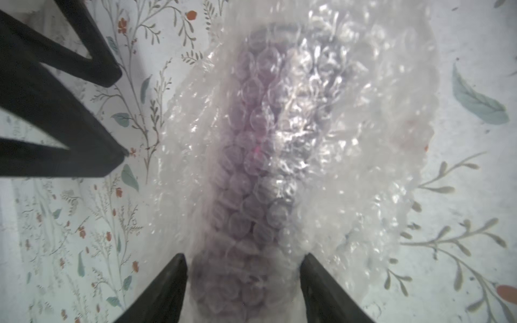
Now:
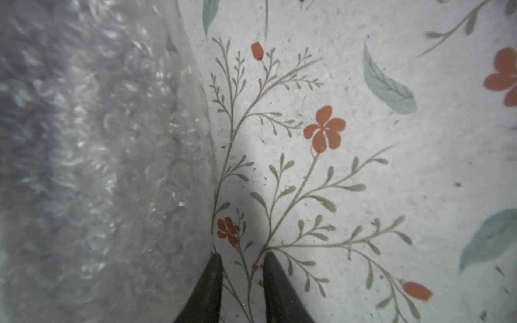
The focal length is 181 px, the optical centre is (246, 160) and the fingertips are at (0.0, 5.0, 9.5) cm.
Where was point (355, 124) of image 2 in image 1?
[444, 132]
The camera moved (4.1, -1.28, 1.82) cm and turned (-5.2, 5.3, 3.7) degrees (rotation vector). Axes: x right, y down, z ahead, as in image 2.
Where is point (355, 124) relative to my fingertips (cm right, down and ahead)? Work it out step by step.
Same point in image 1: (444, 132)
Lens distortion: small
Corrected for the turn = (444, 132) rotated by (5.2, -5.3, -3.7) degrees = (411, 107)
Shift in x = 411 - 355 = 56 px
Pixels from centre = 411 - 246 = 165 px
Depth = (focal length * move right - pixels from centre * move ahead) / shift = (181 * 4.1 - 165 * 1.82) / 56 = (742.1 - 300.3) / 56 = 441.8 / 56 = 7.9 cm
Right of the camera = (x - centre x) * depth / focal length = (355 - 246) * 7.9 / 181 = 4.8 cm
Down from the camera = (y - centre y) * depth / focal length = (124 - 160) * 7.9 / 181 = -1.6 cm
From the fingertips = (right, down, depth) - fingertips = (4.8, -1.6, 7.9) - (0.0, 5.0, 9.5) = (4.8, -6.6, -1.6) cm
Is that point where the fingertips would close? no
